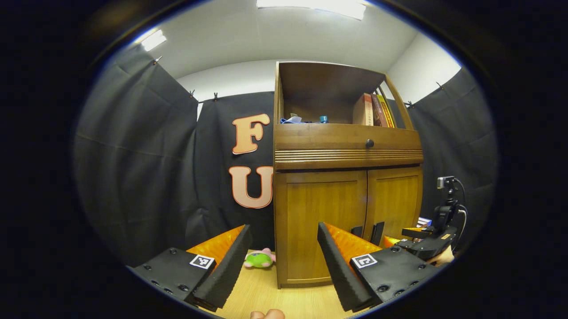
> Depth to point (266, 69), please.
around 134.7 centimetres
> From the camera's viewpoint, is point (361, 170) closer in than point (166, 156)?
yes
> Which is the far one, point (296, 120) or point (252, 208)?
point (252, 208)
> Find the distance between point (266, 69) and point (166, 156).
around 148.4 centimetres
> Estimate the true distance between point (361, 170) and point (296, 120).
around 33.0 centimetres
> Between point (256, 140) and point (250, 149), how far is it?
around 7.9 centimetres
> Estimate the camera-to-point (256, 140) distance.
around 92.1 centimetres
